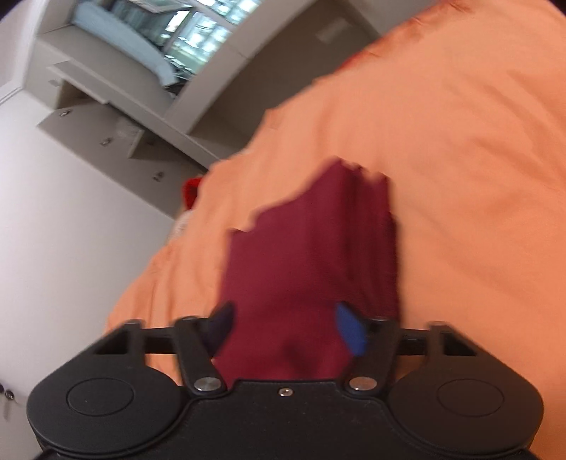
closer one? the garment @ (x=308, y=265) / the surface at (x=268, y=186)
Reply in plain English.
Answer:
The garment @ (x=308, y=265) is the nearer one.
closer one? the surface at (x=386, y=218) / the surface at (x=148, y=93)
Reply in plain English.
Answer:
The surface at (x=386, y=218) is the nearer one.
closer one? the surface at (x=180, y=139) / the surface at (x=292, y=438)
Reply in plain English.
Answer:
The surface at (x=292, y=438) is the nearer one.
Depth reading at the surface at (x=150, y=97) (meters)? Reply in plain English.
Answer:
Depth: 1.507m.
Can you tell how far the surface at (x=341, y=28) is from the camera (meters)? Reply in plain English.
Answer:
1.395m, roughly.
